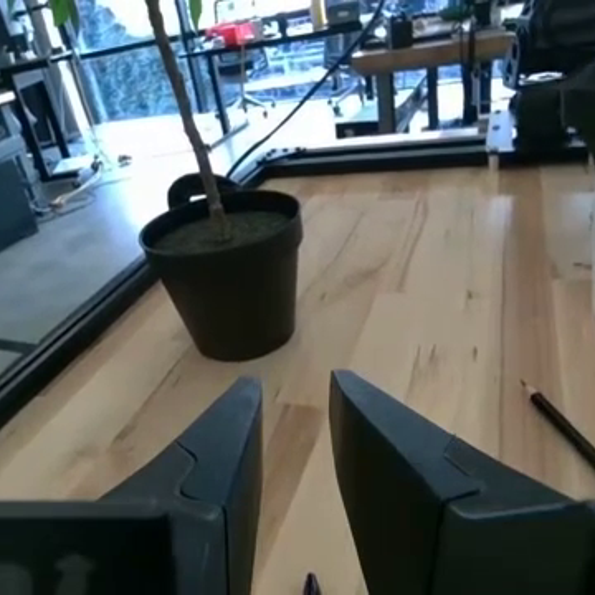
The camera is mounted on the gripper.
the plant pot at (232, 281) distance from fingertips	0.25 m
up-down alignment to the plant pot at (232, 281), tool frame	0.05 m down
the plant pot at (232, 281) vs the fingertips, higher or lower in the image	higher
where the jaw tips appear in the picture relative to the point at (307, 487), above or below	above
